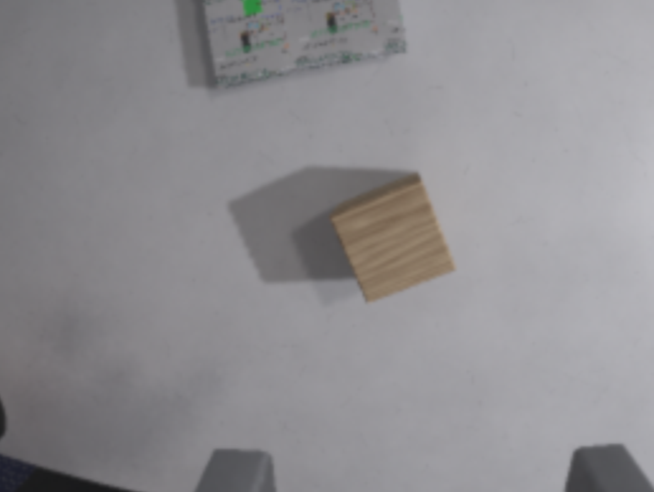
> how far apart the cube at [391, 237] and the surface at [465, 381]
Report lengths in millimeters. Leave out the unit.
142
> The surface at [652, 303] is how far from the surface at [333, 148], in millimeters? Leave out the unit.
258
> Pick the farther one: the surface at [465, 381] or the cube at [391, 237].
surface at [465, 381]
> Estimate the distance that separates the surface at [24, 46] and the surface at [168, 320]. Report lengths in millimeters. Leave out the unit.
251
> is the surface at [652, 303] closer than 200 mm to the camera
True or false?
False
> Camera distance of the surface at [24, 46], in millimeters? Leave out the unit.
351
